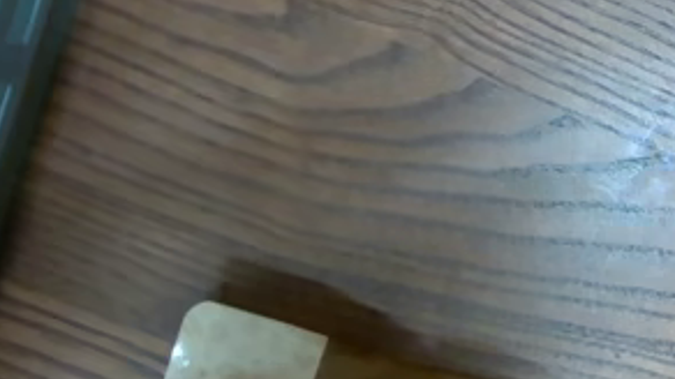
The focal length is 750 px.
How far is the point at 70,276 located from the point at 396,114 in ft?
0.395

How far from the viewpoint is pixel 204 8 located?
25.9 centimetres

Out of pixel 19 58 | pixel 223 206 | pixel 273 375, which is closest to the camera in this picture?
pixel 19 58

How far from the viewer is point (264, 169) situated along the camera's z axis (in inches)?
10.19

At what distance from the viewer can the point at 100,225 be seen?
26.8cm

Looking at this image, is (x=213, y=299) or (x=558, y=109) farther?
(x=213, y=299)

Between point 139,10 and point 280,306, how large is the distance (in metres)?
0.106

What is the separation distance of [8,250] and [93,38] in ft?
0.248

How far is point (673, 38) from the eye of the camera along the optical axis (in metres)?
0.235

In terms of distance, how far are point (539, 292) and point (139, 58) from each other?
152 mm

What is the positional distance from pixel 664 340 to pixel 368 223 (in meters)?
0.110

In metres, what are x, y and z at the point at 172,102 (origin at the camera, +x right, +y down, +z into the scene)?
(-0.051, -0.028, 0.262)

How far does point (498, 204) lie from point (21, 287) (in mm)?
160

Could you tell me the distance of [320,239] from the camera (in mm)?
258

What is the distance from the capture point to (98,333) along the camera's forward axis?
27.1 cm

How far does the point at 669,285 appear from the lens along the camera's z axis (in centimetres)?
24.0

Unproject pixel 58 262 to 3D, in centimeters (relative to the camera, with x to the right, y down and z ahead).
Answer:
(-8.9, 2.4, 27.1)

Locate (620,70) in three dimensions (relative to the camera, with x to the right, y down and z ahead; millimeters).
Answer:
(94, -40, 239)

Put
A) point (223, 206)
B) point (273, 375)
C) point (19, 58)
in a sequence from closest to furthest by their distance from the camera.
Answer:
point (19, 58), point (273, 375), point (223, 206)

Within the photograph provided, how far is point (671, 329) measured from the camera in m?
0.241

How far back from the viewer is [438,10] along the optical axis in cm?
24.7

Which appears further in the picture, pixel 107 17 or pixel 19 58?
pixel 107 17

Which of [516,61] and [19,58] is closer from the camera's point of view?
[19,58]
